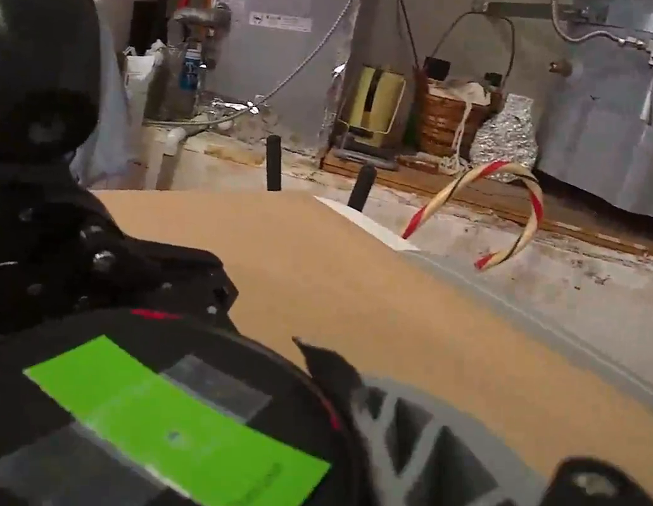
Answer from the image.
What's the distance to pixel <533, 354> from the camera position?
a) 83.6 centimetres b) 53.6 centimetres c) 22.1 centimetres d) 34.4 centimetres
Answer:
d
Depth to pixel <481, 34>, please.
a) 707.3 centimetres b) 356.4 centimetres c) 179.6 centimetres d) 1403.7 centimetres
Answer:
c
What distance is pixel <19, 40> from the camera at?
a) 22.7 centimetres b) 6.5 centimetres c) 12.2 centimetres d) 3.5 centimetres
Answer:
c
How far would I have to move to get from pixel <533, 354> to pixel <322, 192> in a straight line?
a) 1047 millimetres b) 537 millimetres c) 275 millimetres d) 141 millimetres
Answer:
a
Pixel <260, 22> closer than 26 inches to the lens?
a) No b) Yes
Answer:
a
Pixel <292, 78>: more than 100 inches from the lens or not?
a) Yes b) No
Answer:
b
